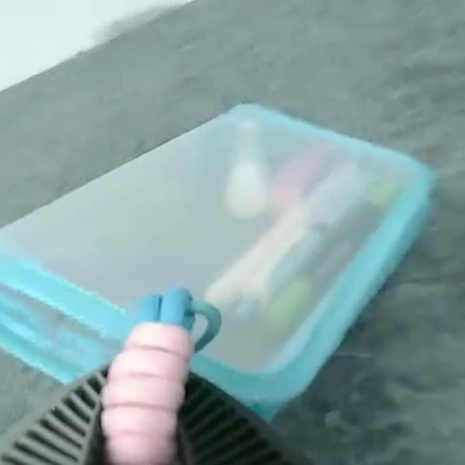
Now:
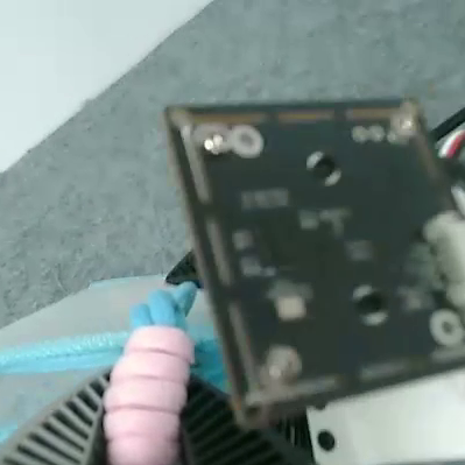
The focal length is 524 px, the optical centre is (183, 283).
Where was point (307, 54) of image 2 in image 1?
out of view
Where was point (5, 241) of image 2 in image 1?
[157, 86]
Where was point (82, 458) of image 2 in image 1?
on the gripper
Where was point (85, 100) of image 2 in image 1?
out of view
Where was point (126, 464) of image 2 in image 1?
moved
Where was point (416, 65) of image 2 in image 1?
out of view
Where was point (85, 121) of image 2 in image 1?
out of view
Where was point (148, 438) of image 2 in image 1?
moved
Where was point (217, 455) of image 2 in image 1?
on the gripper
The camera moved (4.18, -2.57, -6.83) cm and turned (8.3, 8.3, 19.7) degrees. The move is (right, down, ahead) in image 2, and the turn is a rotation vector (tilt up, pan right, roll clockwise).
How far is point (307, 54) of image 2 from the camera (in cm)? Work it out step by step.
Match in image 1: out of view, so can't triangulate
Depth ≈ 40.2 cm
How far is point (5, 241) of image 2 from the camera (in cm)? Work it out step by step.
Match in image 1: (157, 86)
Lens distortion: small
Corrected for the turn = (157, 86) rotated by (-8.3, -8.3, -19.7) degrees = (32, 196)
Disparity in y = 196 − 241 = -45 px
Pixels from centre = 196 − 283 = -87 px
Depth = (focal length × move down − pixels from centre × move ahead) ÷ disparity = (524 × (-2.57) − (-87) × (-6.83)) ÷ (-45) = (-1346.68 − 594.21) ÷ (-45) = -1940.89 ÷ (-45) = 43.1 cm
